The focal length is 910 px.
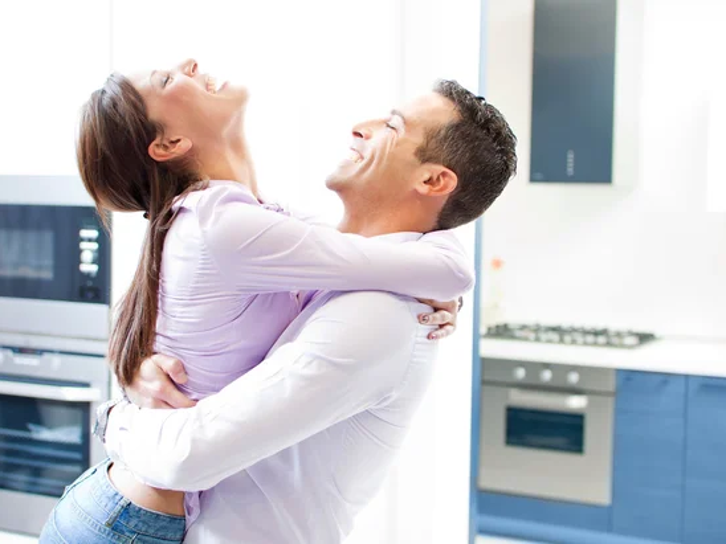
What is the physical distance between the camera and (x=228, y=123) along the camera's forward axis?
170 cm

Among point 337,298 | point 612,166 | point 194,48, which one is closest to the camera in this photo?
point 337,298

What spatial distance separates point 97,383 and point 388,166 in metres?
1.68

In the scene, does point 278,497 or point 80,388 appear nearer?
point 278,497

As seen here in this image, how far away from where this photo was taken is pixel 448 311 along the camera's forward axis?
1.48 meters

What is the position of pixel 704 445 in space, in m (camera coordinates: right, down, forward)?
(1.44, 0.73, 3.81)

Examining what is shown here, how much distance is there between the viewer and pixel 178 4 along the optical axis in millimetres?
2814

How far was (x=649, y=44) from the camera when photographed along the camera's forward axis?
450 cm

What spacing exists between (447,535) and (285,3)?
1.71m

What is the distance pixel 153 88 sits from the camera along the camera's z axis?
1.64 m

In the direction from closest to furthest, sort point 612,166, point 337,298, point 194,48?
point 337,298 < point 194,48 < point 612,166

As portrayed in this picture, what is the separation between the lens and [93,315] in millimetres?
2915

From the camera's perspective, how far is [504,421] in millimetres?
4184

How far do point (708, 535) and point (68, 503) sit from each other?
3.08 meters

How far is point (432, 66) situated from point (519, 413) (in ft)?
6.47

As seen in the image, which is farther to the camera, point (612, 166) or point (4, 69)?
point (612, 166)

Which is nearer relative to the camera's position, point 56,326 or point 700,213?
point 56,326

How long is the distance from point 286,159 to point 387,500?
110 centimetres

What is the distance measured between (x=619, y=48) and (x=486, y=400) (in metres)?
1.74

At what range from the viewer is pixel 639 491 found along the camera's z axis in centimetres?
394

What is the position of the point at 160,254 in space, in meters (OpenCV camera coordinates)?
(-0.34, -0.03, 1.52)

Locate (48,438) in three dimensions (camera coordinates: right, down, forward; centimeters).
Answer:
(-105, 56, 304)

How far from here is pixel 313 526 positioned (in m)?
1.48
